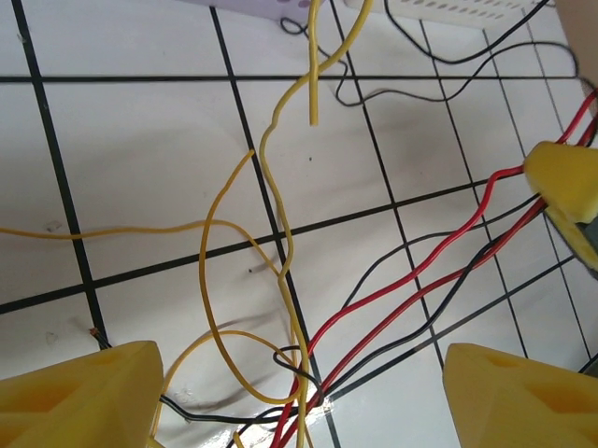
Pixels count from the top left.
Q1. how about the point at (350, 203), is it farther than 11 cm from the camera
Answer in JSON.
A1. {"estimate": true}

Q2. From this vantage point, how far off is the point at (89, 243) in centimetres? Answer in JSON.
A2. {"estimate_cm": 17.0}

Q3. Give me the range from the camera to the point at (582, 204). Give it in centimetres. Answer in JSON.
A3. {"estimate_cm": 15.4}

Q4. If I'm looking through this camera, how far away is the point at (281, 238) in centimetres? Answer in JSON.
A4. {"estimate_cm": 21.9}

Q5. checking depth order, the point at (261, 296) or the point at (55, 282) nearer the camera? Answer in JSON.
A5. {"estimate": "point at (55, 282)"}

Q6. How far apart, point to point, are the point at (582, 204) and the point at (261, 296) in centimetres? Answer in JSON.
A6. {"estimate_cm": 15.7}

